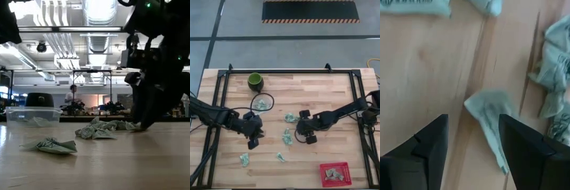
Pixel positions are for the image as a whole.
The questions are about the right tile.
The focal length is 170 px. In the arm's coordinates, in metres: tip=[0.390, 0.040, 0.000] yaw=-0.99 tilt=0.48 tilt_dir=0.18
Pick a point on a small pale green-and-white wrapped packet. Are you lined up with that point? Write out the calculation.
Small pale green-and-white wrapped packet: pixel (490, 117)
Spot straight below the gripper: (476, 122)
Offset right in the picture ≈ 0.009 m
Offset up in the picture ≈ 0.003 m
Picture right, in the arm's axes = (cos(yaw), sin(yaw)) = (cos(-0.99), sin(-0.99)) = (0.549, -0.836)
Picture up, in the arm's axes = (-sin(yaw), cos(yaw)) = (0.836, 0.549)
Move = offset right * picture right + offset up * picture up = 0.009 * (0.549, -0.836) + 0.003 * (0.836, 0.549) = (0.007, -0.006) m
Goal = tip + move = (0.390, 0.040) + (0.007, -0.006) = (0.397, 0.034) m
Length of the move = sqrt(0.007^2 + (-0.006)^2) = 0.009 m
Lined up (within 0.02 m)? 0.009 < 0.02, so yes
